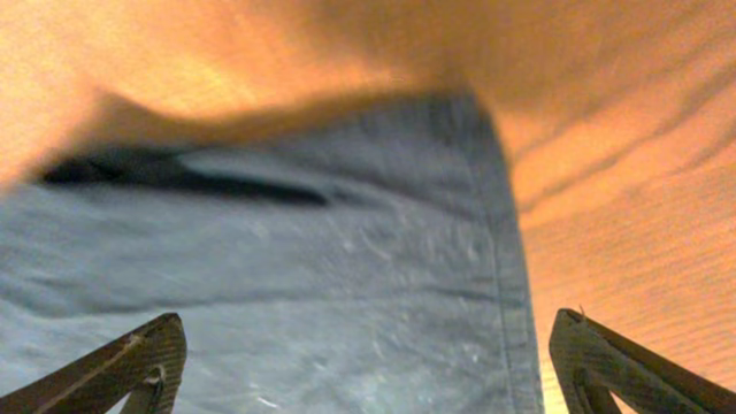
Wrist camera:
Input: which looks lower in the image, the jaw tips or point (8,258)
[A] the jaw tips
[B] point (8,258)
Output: A
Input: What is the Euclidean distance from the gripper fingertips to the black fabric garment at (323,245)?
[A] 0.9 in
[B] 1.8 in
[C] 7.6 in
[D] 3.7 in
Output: D
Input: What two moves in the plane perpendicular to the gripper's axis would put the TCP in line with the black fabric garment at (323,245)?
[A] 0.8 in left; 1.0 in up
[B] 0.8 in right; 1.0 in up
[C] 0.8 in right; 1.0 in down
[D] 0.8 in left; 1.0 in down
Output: D
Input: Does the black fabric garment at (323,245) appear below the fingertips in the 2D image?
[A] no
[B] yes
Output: A
